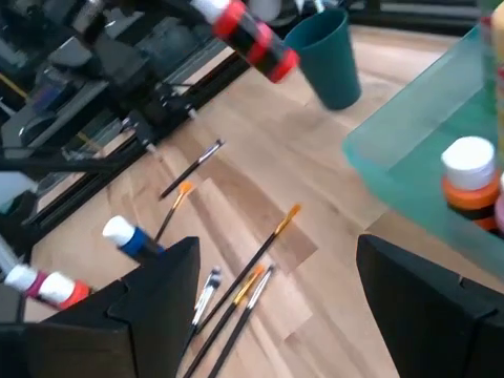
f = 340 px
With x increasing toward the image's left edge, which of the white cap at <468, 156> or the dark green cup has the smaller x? The white cap
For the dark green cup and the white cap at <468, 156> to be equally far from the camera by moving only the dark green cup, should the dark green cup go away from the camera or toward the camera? Toward the camera
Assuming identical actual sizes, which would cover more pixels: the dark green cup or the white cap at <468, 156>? The white cap
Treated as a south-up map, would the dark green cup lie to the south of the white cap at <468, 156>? Yes
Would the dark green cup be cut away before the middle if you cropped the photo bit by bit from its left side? No
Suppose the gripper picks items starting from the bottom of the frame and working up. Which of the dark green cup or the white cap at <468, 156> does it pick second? The dark green cup
